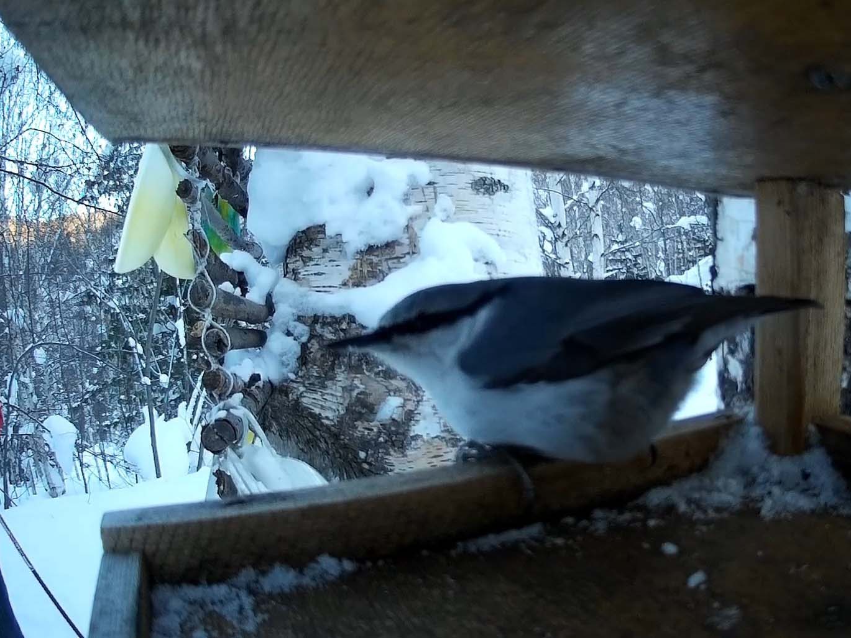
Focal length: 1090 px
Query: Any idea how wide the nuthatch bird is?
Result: 5.0 centimetres
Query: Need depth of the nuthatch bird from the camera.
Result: 28.6 centimetres
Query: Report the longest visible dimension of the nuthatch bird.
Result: 13.3 centimetres
